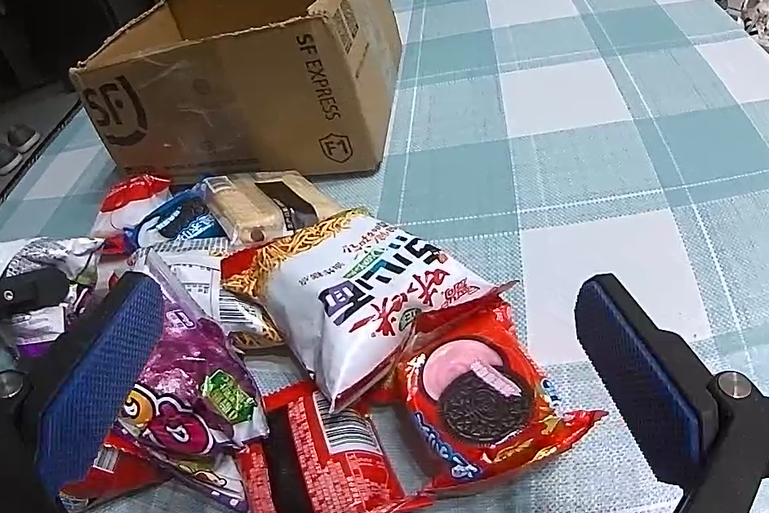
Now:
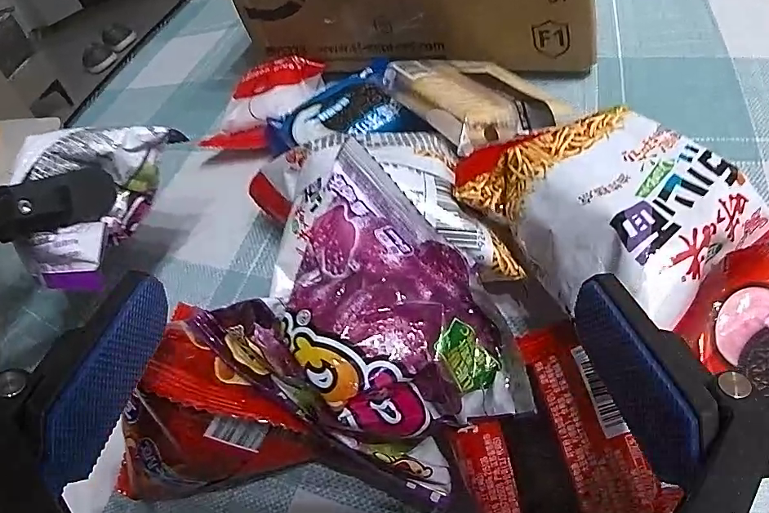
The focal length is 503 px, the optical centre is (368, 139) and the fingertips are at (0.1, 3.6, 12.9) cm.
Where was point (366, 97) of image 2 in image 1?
[192, 208]
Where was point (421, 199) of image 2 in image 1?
[207, 289]
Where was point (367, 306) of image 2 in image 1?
[158, 362]
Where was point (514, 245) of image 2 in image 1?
[269, 319]
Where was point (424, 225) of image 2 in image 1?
[196, 307]
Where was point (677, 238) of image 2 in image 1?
[368, 306]
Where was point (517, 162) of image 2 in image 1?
[262, 258]
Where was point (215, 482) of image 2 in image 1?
[92, 500]
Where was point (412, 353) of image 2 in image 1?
[186, 392]
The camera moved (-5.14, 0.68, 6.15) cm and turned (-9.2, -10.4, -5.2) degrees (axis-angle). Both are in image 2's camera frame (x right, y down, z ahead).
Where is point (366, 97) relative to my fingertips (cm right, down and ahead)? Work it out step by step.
Same point in image 1: (192, 208)
Lens distortion: too large to triangulate
Estimated depth ≈ 23.5 cm
Right of the camera = (x − centre x) × depth / focal length = (366 − 368) × 23.5 / 503 = -0.1 cm
Down from the camera = (y − centre y) × depth / focal length = (97 − 139) × 23.5 / 503 = -2.0 cm
From the fingertips = (right, down, depth) − fingertips = (-0.1, -2.0, 23.5) − (0.1, 3.6, 12.9) = (-0.2, -5.6, 10.6) cm
Would closing now pinch that exact spot? no
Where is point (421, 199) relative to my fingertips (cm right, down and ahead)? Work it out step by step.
Same point in image 1: (207, 289)
Lens distortion: too large to triangulate
Estimated depth ≈ 15.7 cm
Right of the camera = (x − centre x) × depth / focal length = (421 − 368) × 15.7 / 503 = 1.7 cm
Down from the camera = (y − centre y) × depth / focal length = (199 − 139) × 15.7 / 503 = 1.9 cm
From the fingertips = (right, down, depth) − fingertips = (1.7, 1.9, 15.7) − (0.1, 3.6, 12.9) = (1.6, -1.7, 2.8) cm
Would closing now pinch that exact spot? no
